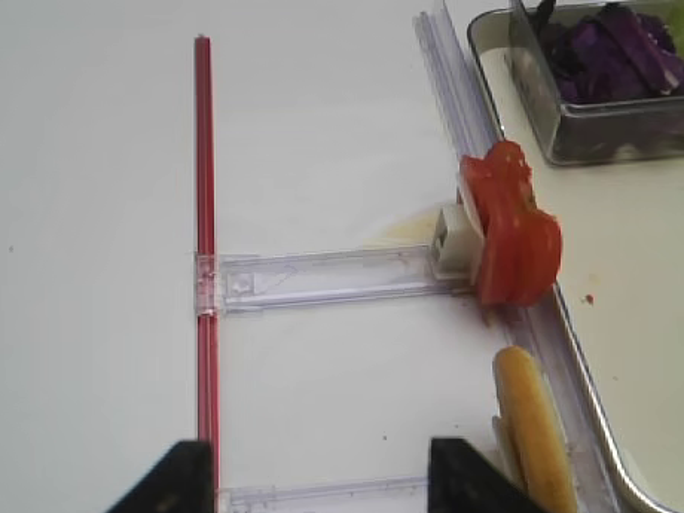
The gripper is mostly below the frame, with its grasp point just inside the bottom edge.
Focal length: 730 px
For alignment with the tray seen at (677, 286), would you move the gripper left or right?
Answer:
Right
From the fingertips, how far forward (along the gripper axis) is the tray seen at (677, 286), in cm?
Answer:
27.9 cm
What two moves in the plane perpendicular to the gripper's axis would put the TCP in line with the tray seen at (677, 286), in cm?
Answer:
20.0 cm to the right, 5.9 cm down
